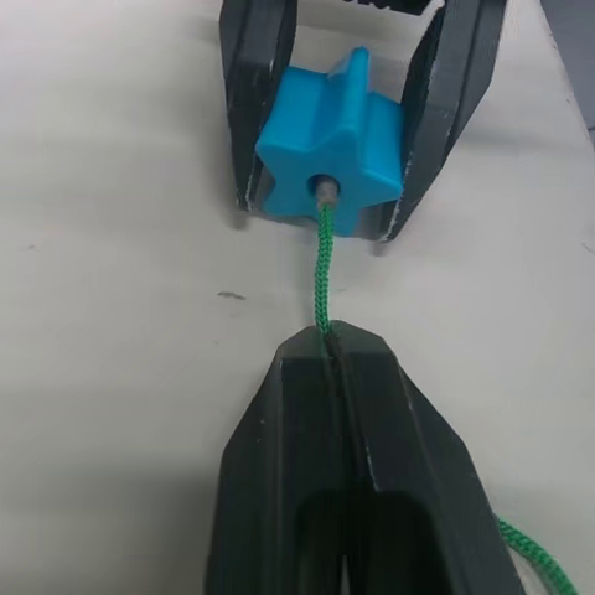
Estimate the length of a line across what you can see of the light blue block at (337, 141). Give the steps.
Real size ≈ 3.2 cm
Opposite edges: (258, 141), (401, 141)
Apparent size = 401 - 258 = 143 px
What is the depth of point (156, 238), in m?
0.11
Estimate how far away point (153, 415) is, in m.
0.09
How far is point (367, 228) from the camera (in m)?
0.12
